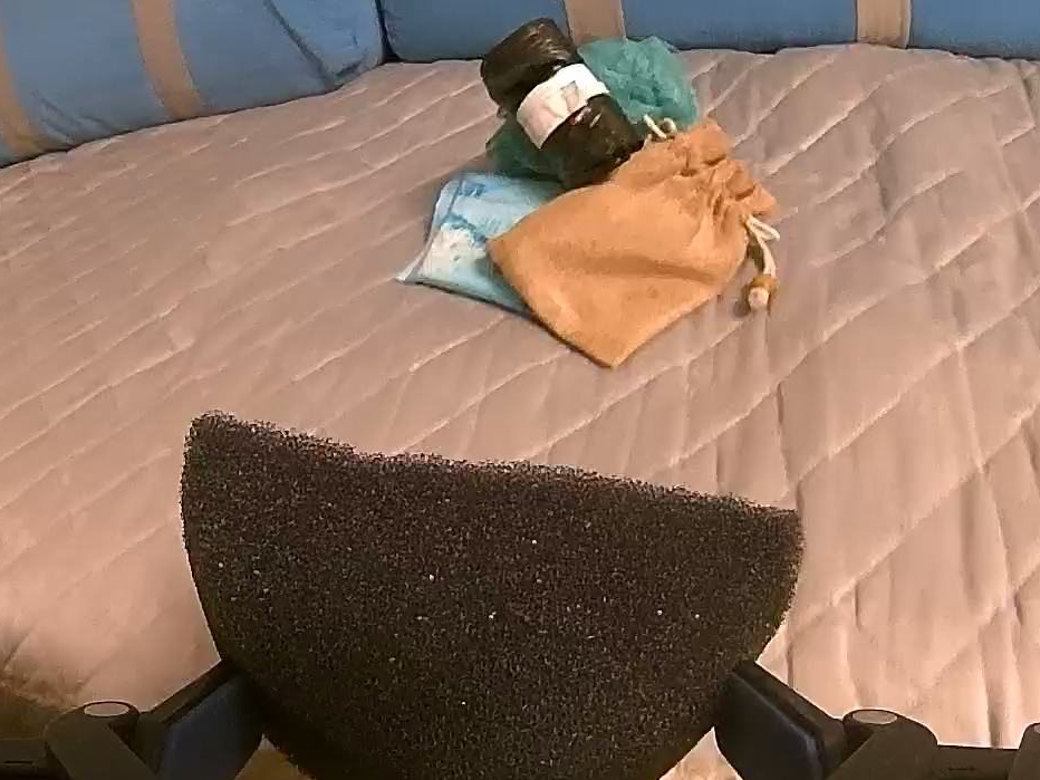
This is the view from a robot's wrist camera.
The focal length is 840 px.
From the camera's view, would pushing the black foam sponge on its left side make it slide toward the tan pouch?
yes
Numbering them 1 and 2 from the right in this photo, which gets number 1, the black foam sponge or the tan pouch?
the tan pouch
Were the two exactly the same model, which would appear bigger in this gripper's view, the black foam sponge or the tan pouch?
the black foam sponge
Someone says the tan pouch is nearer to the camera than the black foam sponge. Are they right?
no
